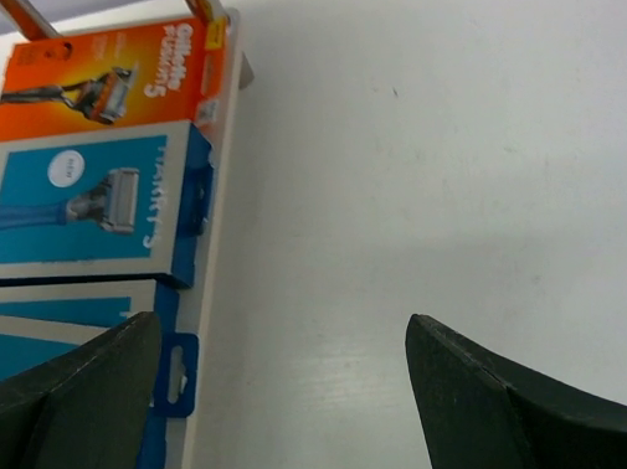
Is the surface at x=387, y=423 more in the foreground than the surface at x=375, y=41? Answer yes or no. -> Yes.
Quick one: the surface at x=9, y=41 or the surface at x=98, y=165, which is farther out from the camera? -> The surface at x=9, y=41.
How far away does the surface at x=13, y=405 sit from the point where this was shot? -> 0.074 m.
